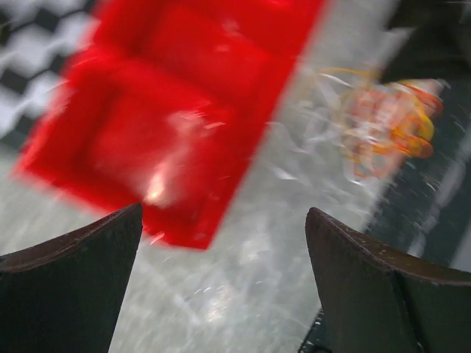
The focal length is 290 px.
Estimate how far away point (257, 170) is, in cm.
33.2
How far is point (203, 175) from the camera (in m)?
0.32
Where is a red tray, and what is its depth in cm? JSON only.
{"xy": [157, 118], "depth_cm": 31.7}
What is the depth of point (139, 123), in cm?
31.5
